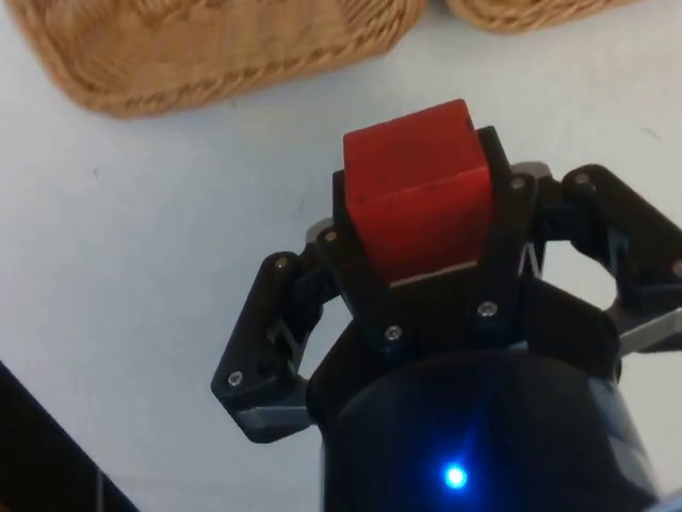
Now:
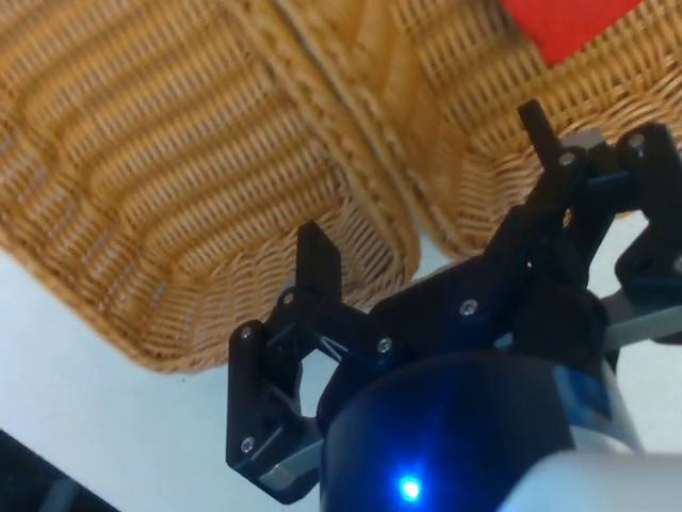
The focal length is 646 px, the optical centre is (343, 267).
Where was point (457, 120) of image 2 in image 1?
out of view
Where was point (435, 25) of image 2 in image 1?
out of view
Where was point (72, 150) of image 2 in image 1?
out of view
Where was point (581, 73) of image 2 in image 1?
out of view
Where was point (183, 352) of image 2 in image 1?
[118, 90]
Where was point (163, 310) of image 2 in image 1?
[103, 42]
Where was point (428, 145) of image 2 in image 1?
out of view
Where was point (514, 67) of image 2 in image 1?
out of view
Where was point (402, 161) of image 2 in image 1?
out of view
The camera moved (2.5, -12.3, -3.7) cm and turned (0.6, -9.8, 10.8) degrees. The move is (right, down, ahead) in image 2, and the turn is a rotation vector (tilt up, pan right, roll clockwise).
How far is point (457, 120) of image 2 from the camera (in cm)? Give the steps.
In image 1: out of view, so can't triangulate
Estimated depth ≈ 34.2 cm
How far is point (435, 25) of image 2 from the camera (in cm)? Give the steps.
In image 1: out of view, so can't triangulate
Estimated depth ≈ 31.4 cm
